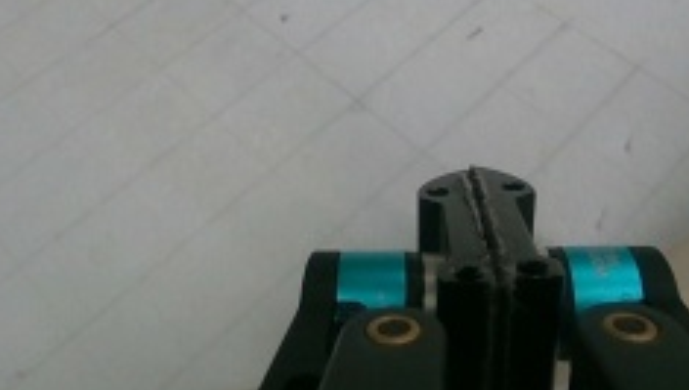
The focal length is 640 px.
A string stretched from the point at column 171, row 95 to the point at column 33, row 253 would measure 1.7 inches.
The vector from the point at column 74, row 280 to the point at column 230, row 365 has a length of 1.4 inches.
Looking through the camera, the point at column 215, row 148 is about 5.3 inches away.
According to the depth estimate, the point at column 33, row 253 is 5.0 inches from the camera.
